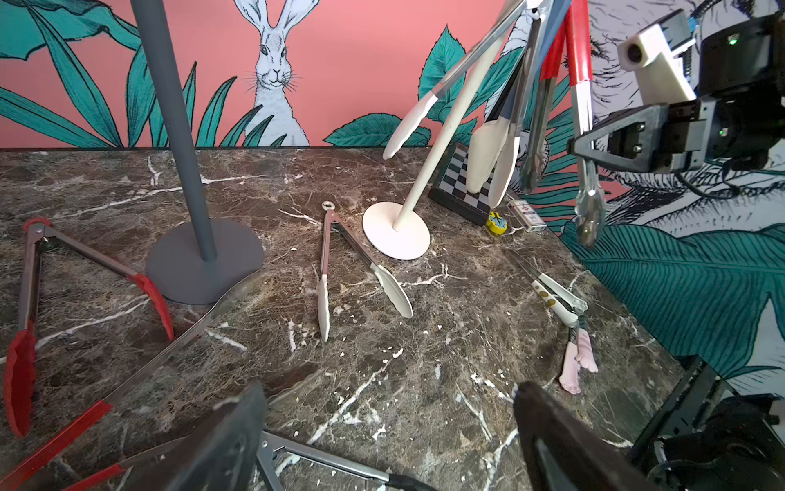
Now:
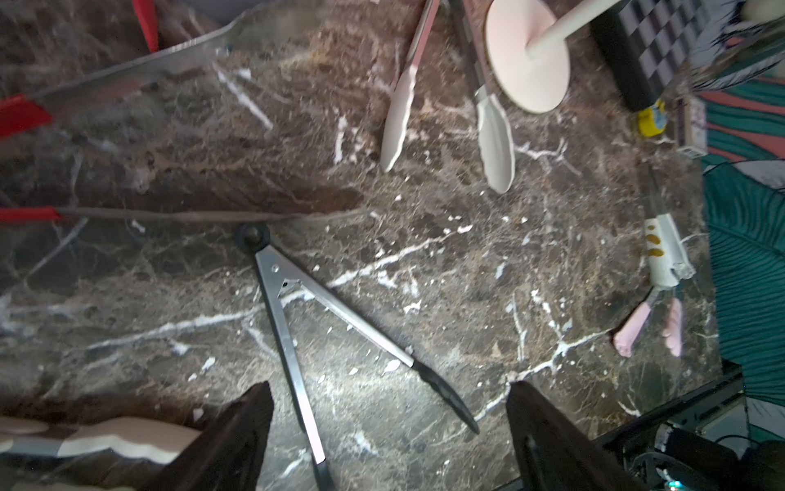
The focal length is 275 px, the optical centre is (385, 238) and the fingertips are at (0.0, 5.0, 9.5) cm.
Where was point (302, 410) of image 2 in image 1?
out of view
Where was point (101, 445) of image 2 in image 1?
out of view
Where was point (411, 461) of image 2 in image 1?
out of view
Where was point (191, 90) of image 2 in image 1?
[193, 350]
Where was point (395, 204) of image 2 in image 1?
[341, 360]
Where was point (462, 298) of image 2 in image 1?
[416, 406]
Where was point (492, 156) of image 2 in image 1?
[395, 298]
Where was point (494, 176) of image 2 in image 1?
[401, 309]
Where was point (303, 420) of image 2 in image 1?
out of view
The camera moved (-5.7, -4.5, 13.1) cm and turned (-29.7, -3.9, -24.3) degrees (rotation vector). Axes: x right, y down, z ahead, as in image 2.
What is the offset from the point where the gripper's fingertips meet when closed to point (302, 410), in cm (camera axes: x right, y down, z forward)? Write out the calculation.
Match in image 1: out of view, so can't triangulate
Depth ~ 18.9 cm
Right of the camera ~ -5.7 cm
Down from the camera ~ 11.1 cm
From the fingertips = (right, down, depth) - fingertips = (-5.7, 11.1, 18.9) - (0.0, 5.0, 9.5) = (-5.7, 6.1, 9.4) cm
Is that point where the fingertips would close? no
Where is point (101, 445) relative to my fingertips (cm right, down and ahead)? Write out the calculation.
Match in image 1: out of view, so can't triangulate
Depth ~ 14.2 cm
Right of the camera ~ -14.7 cm
Down from the camera ~ 10.1 cm
From the fingertips = (right, down, depth) - fingertips = (-14.7, 10.1, 14.2) - (0.0, 5.0, 9.5) = (-14.7, 5.1, 4.7) cm
Is that point where the fingertips would close? no
